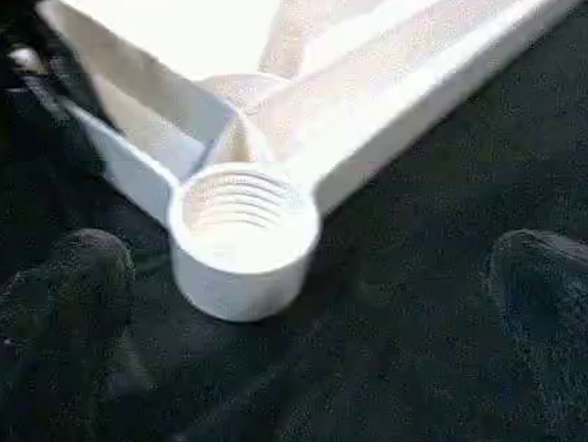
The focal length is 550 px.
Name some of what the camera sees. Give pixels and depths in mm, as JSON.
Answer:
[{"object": "threaded socket", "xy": [245, 219], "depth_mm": 219}]

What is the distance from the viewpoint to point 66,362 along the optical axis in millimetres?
70

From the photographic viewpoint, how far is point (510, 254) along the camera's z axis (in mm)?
90

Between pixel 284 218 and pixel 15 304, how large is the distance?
0.15 meters

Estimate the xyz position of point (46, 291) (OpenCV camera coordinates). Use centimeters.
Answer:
(-3.4, 1.0, 7.4)

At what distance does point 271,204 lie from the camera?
0.22 m

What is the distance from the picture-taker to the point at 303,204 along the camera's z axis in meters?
0.21

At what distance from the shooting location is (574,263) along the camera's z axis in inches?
3.13

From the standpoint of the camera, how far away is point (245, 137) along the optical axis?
0.24 meters

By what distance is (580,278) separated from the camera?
0.08 metres

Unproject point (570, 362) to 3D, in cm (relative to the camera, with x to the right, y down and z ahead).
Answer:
(4.0, 2.0, 7.9)

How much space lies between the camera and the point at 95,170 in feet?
0.83
